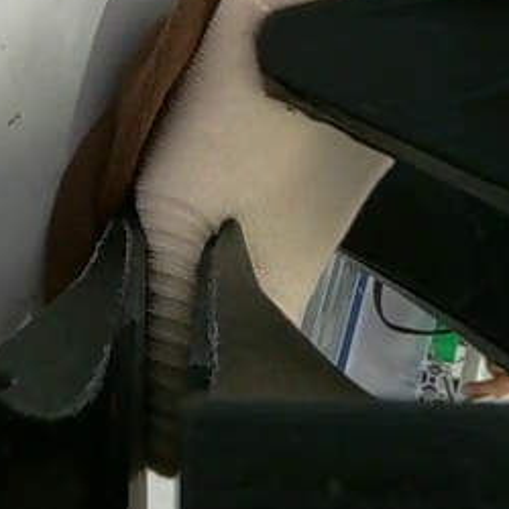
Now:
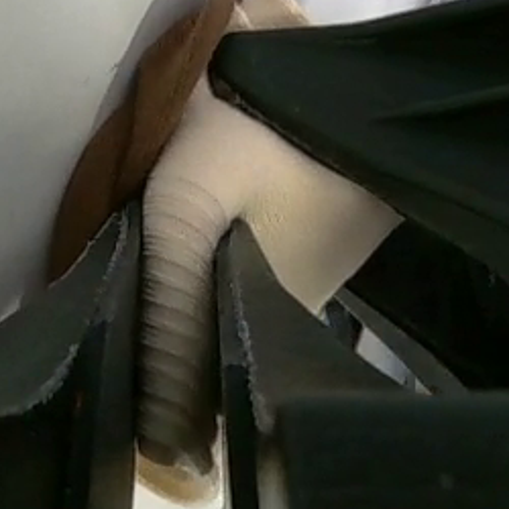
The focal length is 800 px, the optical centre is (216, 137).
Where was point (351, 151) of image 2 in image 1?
moved
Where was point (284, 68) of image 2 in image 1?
moved
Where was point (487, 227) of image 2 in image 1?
moved
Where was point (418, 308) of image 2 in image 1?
moved
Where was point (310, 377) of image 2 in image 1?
on the gripper
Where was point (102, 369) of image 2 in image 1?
on the gripper
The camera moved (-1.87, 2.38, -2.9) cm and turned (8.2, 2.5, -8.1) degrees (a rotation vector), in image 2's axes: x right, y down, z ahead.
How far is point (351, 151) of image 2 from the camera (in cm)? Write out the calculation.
In image 1: it moved, so can't triangulate
Estimated depth ≈ 14.6 cm
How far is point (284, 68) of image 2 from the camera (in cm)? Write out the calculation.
In image 1: it moved, so can't triangulate
Estimated depth ≈ 15.9 cm
